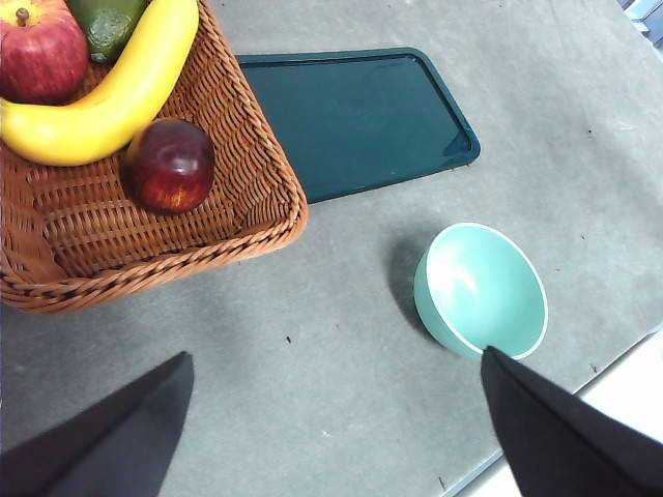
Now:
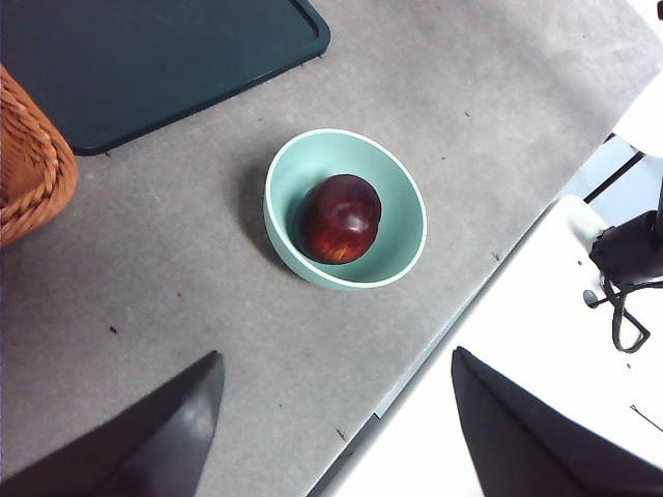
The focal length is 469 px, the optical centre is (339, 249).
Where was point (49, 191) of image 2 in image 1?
[290, 226]
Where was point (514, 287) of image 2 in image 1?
[607, 400]
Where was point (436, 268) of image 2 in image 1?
[540, 363]
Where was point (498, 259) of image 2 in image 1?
[596, 371]
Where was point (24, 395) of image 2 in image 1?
[222, 370]
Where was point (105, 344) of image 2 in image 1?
[281, 348]
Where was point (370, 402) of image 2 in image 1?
[469, 462]
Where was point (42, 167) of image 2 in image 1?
[286, 208]
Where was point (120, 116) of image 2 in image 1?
[321, 181]
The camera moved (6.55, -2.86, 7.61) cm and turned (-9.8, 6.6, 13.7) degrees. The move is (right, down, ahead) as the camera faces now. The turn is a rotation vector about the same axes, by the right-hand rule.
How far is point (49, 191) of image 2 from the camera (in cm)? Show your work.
Same point in image 1: (290, 226)
Lens distortion: small
Without the rotation = (290, 226) rotated by (9.8, -6.6, -13.7) degrees = (219, 163)
Disparity in x = 219 - 49 = 170 px
Pixels from centre = 219 - 339 = -120 px
Depth = (focal length * move right - pixels from centre * move ahead) / disparity = (469 * 6.55 - (-120) * 7.61) / 170 = (3071.95 - (-913.2)) / 170 = 3985.15 / 170 = 23.4 cm
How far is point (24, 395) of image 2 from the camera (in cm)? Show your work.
Same point in image 1: (222, 370)
Lens distortion: small
Without the rotation = (222, 370) rotated by (9.8, -6.6, -13.7) degrees = (191, 321)
Disparity in x = 191 - 24 = 167 px
Pixels from centre = 191 - 339 = -148 px
Depth = (focal length * move right - pixels from centre * move ahead) / disparity = (469 * 6.55 - (-148) * 7.61) / 167 = (3071.95 - (-1126.28)) / 167 = 4198.23 / 167 = 25.1 cm
